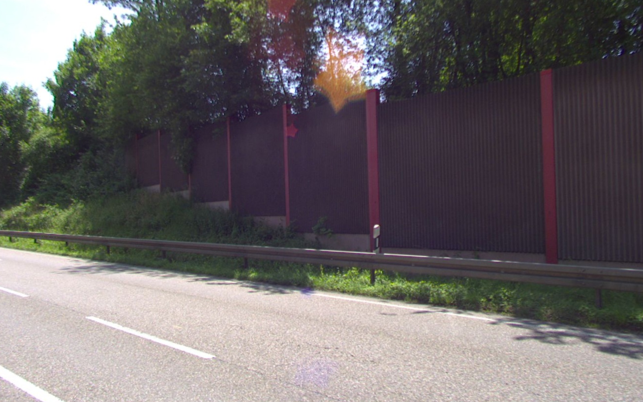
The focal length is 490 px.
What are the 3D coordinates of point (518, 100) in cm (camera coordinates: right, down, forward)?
(387, -193, 993)

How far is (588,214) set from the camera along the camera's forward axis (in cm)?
915

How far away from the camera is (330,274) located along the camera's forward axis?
10.6 m

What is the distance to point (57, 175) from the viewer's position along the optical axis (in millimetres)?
33423

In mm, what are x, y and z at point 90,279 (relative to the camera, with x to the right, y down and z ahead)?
(-5381, 1782, 11133)

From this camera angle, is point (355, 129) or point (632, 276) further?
point (355, 129)

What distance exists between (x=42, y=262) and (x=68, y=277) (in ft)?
17.1

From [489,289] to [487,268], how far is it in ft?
1.10

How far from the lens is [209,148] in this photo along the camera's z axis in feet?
65.2

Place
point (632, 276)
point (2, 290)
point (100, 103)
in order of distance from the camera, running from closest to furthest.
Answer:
point (632, 276) < point (2, 290) < point (100, 103)

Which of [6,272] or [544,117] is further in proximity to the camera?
[6,272]

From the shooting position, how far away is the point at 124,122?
2788 centimetres

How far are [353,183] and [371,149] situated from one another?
3.38ft

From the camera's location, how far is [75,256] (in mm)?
18031

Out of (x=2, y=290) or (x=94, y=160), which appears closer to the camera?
(x=2, y=290)

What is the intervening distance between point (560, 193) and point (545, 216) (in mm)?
488

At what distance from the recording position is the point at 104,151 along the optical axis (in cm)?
3417

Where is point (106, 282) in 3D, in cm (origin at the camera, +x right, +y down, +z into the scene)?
(-482, 176, 1071)

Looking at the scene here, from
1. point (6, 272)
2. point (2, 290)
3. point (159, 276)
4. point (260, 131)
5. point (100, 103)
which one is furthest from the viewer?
point (100, 103)

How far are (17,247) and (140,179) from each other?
717 cm

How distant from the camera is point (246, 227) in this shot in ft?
53.5

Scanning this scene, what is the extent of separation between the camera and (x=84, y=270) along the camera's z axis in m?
13.0

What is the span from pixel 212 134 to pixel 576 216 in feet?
46.1
